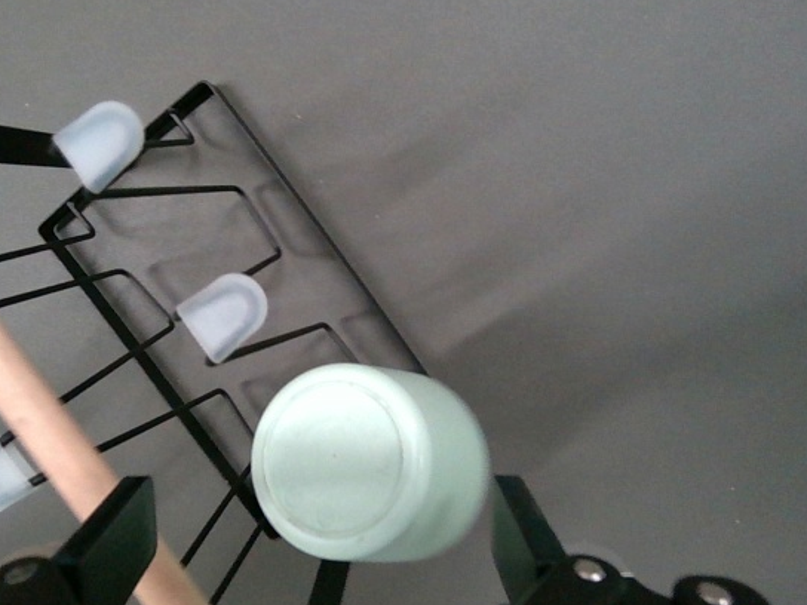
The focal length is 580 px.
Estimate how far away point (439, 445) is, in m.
0.17
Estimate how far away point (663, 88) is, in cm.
28.5
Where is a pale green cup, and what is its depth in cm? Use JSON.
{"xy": [367, 464], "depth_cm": 16.1}
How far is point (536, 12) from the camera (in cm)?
28.7
